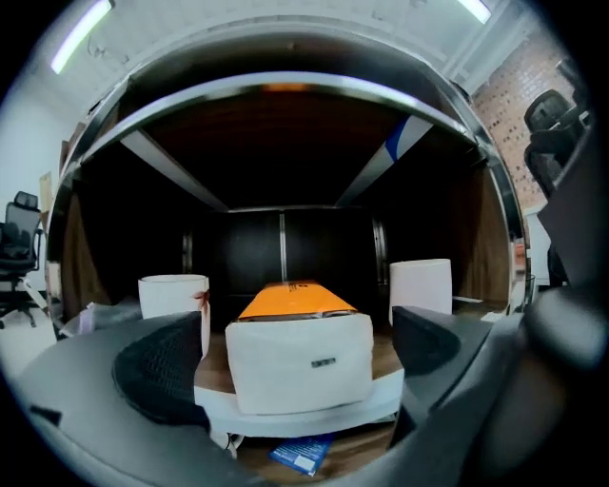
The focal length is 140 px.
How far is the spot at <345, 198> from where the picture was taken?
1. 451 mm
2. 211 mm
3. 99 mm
1
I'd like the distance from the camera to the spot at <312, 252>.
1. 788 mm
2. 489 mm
2
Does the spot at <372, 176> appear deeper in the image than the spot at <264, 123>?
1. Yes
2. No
1
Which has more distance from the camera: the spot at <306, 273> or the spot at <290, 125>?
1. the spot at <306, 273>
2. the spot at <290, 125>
1
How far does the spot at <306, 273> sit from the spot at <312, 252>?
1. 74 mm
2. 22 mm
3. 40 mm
1
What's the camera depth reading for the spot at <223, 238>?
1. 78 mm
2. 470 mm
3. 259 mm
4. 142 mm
2
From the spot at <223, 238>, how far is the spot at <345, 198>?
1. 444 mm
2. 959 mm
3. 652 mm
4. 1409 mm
1
